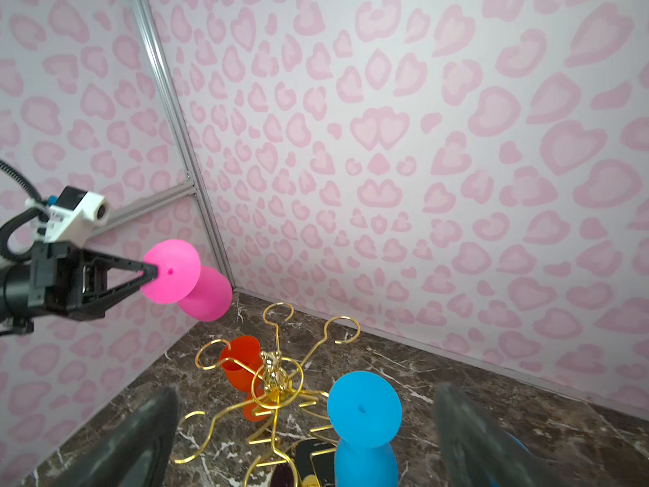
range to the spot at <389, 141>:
57.4 cm.
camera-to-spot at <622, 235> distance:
47.3 cm.
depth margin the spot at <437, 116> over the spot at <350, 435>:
25.1 cm.
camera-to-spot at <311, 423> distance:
58.2 cm.
